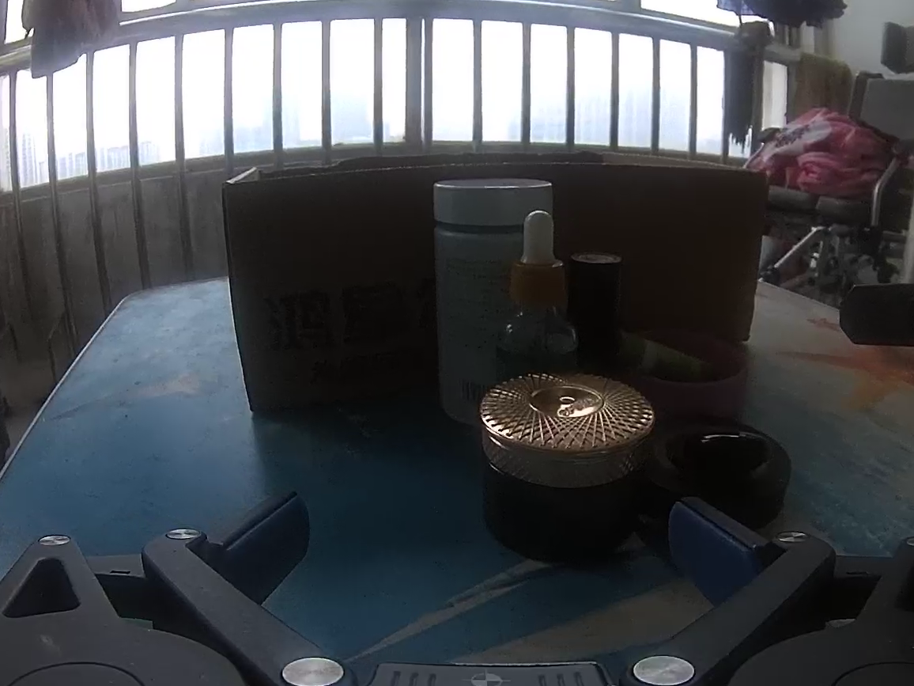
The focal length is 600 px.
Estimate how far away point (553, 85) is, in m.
1.582
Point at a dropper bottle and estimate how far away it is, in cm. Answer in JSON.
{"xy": [537, 338], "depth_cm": 23.0}
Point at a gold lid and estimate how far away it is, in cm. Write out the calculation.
Location: (555, 431)
Edge pixels: (482, 430), (651, 430)
Span in pixels = 651 - 482 = 169 px
Physical span ~ 5.2 cm
Depth = focal length * physical span / span in pixels = 600 * 5.2 / 169 = 18.5 cm
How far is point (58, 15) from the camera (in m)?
0.778
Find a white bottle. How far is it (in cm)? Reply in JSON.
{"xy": [480, 217], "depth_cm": 23.3}
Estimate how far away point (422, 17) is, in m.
1.419
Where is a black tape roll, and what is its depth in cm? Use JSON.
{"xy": [734, 467], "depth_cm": 19.5}
